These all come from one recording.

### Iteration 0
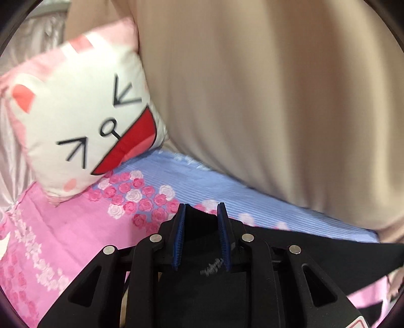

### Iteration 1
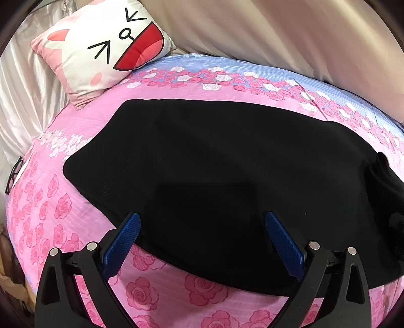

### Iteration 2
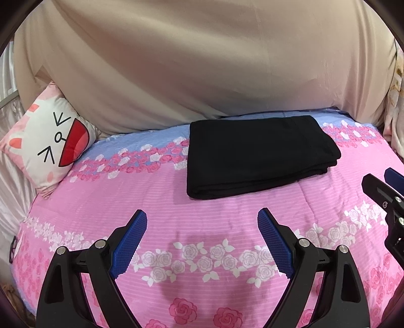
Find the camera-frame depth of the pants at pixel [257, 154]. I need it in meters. about 0.270 m
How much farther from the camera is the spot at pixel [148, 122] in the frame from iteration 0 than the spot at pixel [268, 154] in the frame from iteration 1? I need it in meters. 0.169 m
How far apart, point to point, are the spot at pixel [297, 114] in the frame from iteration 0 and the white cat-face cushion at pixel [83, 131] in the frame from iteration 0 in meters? about 0.360 m
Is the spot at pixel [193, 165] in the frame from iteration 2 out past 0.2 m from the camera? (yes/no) yes
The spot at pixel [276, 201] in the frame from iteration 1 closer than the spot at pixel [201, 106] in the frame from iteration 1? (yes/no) yes
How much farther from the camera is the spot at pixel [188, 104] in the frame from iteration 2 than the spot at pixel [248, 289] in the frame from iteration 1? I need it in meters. 0.332 m
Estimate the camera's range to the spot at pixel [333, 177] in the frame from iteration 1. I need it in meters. about 0.128 m
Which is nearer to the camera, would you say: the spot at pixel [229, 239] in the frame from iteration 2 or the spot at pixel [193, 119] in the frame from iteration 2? the spot at pixel [229, 239] in the frame from iteration 2
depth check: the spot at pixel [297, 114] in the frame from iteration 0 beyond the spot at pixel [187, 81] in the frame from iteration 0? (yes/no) no
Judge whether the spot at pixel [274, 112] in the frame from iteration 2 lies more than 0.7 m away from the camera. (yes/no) no
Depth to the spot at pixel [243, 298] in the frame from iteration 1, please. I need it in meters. about 0.088 m
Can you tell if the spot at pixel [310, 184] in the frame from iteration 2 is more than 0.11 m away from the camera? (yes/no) yes
